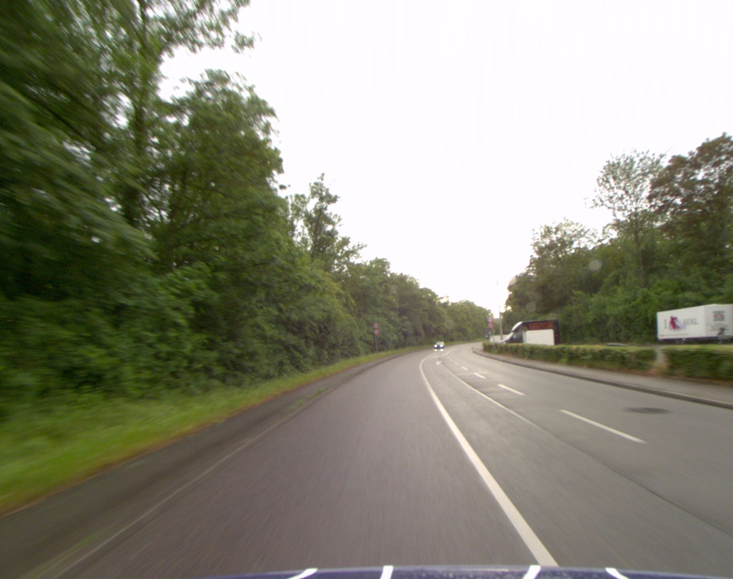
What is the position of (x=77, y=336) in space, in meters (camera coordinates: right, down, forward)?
(-6.21, 1.08, 9.70)

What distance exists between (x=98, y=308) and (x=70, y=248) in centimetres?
180

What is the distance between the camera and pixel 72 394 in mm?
9747

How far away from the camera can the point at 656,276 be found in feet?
140

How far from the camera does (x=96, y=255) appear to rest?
10522mm

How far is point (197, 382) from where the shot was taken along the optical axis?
13.9 meters

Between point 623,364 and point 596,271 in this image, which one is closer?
point 623,364

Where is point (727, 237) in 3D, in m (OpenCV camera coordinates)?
(30.33, -4.23, 35.74)

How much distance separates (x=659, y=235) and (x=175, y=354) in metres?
50.6

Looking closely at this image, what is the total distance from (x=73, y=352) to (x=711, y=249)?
44.4 m

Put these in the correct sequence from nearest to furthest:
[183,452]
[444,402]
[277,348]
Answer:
[183,452], [444,402], [277,348]

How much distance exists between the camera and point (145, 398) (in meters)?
10.4

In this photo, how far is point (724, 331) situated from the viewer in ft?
99.0

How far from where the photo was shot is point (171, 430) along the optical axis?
7.28 m

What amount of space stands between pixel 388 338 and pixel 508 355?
2848 cm

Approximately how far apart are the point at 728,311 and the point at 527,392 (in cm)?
2792

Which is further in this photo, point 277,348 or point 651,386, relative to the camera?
point 277,348

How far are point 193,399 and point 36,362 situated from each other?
4.55 meters

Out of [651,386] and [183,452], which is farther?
[651,386]

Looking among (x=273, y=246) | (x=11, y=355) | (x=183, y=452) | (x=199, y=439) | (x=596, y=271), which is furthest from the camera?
(x=596, y=271)

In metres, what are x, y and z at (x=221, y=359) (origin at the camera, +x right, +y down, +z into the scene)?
(-4.98, 2.49, 15.21)

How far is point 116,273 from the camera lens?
38.4 ft

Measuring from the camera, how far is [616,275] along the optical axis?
163 feet
